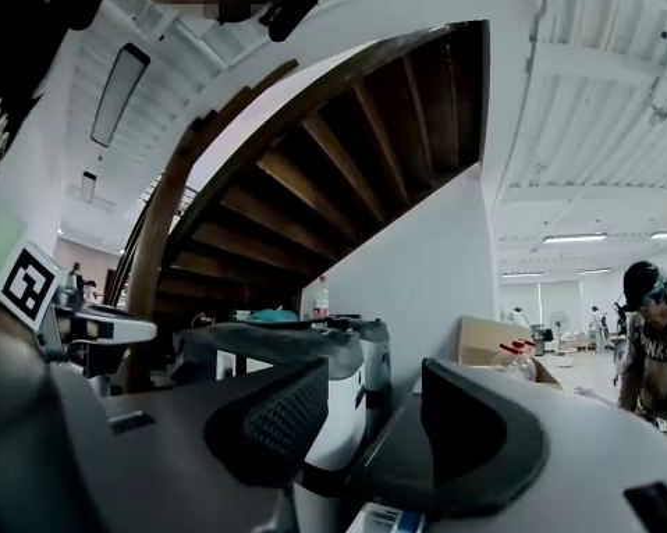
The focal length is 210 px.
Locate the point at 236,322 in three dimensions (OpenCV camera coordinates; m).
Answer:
(-0.405, 0.229, 0.845)

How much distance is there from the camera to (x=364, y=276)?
1.820m

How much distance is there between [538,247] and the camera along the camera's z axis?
2.715 metres

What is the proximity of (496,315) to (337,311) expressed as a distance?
1.332 metres

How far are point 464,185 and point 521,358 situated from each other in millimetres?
1478

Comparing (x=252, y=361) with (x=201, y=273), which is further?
(x=201, y=273)

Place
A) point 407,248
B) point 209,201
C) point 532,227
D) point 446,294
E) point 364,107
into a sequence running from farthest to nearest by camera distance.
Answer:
1. point 532,227
2. point 407,248
3. point 446,294
4. point 209,201
5. point 364,107

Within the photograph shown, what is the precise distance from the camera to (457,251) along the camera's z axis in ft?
4.946

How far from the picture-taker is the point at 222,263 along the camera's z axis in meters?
1.443

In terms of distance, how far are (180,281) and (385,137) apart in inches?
64.61

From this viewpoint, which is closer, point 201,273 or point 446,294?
point 201,273

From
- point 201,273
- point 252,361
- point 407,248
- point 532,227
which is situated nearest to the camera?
point 252,361

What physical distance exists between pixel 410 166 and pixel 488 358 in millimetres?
1501

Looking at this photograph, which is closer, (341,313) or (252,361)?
(252,361)

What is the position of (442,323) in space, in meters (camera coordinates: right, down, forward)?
(0.834, 0.459, 1.470)

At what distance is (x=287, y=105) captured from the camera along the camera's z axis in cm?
81.8

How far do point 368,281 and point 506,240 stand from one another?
336.6 centimetres

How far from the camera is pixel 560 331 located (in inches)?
156.79

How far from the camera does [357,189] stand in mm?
1300

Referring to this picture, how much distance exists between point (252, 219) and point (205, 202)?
27.6cm

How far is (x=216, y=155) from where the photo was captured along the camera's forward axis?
115.4cm

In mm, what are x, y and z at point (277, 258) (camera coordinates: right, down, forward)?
(-429, -63, 1627)

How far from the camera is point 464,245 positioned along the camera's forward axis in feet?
4.883
